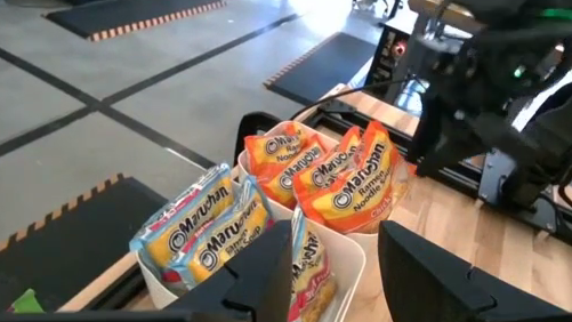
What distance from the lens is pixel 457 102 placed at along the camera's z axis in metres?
0.357

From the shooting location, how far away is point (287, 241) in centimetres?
9.1

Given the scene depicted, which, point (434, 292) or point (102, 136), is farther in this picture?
point (102, 136)

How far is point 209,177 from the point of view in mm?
392

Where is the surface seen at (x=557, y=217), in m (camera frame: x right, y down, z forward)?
(0.447, 0.093, 0.581)

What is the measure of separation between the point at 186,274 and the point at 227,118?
1.917 metres

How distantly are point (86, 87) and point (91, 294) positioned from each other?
210.8 cm

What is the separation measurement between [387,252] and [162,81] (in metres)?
2.465

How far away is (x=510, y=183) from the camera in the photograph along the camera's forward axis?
0.589m

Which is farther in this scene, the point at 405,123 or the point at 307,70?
the point at 307,70

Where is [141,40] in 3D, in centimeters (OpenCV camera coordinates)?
(-105.8, -87.9, 276.5)

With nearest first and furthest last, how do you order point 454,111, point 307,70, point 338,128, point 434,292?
point 434,292
point 454,111
point 338,128
point 307,70

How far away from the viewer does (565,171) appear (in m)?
0.527

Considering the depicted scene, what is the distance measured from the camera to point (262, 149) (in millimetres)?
470

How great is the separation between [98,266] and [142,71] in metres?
1.501

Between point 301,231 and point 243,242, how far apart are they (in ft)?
0.199

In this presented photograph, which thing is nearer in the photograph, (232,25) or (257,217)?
(257,217)

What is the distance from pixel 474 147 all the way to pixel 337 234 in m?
0.167

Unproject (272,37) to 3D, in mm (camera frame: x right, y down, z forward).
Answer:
(-117, -1081, 3273)

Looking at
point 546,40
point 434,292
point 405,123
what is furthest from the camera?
point 405,123

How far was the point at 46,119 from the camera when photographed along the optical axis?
188.4 cm

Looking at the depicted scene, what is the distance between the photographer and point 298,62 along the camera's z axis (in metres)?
2.981

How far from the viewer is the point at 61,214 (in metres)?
1.440
